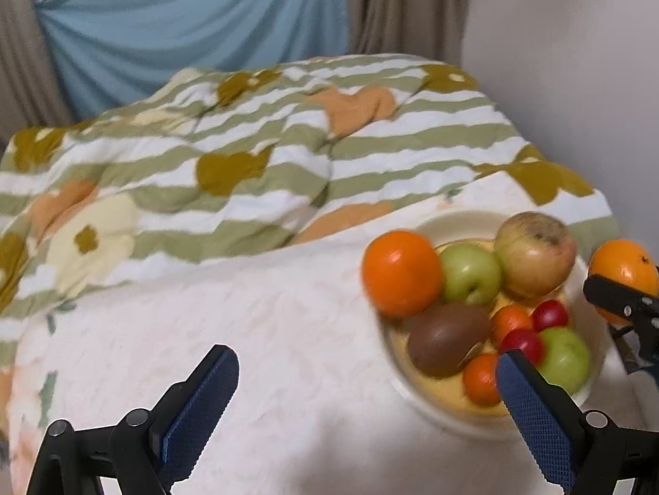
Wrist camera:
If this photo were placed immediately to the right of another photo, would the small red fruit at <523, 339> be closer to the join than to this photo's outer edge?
no
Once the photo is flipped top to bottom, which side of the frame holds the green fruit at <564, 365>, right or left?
right
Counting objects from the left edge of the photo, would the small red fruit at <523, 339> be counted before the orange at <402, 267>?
no
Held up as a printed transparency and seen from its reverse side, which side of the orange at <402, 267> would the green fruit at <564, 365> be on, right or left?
left
